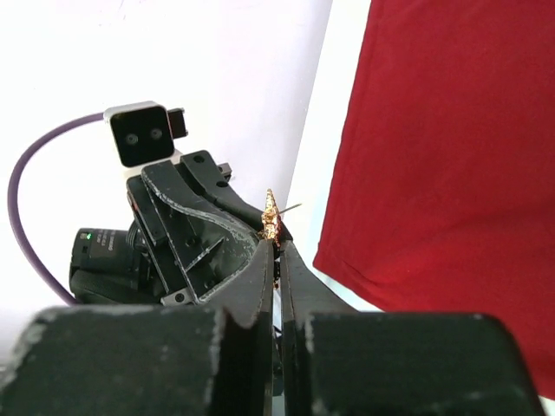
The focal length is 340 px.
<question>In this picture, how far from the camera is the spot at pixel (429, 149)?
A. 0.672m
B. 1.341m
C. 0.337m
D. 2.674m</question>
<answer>C.</answer>
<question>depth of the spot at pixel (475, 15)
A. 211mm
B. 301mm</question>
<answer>B.</answer>
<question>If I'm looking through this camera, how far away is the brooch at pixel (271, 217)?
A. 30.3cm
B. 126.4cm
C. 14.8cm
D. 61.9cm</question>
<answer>C.</answer>
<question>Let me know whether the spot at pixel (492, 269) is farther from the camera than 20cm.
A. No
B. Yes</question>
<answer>B.</answer>
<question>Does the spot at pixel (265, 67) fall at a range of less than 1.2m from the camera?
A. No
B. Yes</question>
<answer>B.</answer>
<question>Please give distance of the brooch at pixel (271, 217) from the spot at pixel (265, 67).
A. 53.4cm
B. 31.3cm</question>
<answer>A.</answer>
